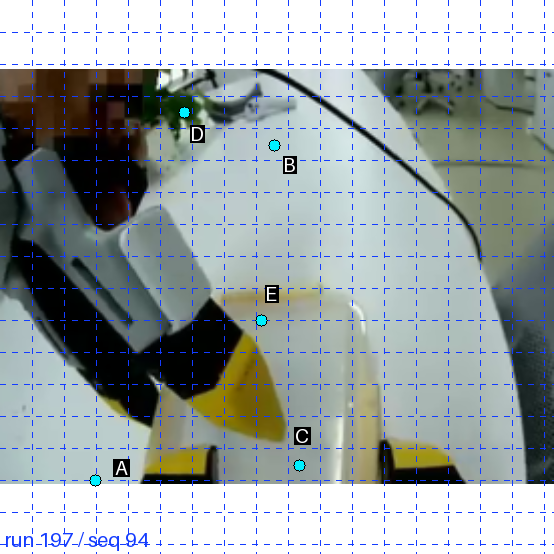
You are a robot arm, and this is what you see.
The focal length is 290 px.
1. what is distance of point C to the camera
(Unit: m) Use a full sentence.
Point C lies at roughly 0.163 m from the camera.
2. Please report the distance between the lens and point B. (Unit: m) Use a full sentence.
In this image, the depth of point B is roughly 0.510 m.
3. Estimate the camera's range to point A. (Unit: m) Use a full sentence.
The estimated depth of point A from the camera is 0.188 m.
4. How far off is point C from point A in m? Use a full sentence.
Going straight from point A to point C covers 0.207 m.
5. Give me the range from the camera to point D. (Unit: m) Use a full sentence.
From where the picture was taken, point D is about 0.544 m away.
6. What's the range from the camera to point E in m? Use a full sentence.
The z-distance from the camera to point E is 0.252 m.
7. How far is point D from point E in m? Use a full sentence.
The distance separating point D and point E is roughly 0.534 m.
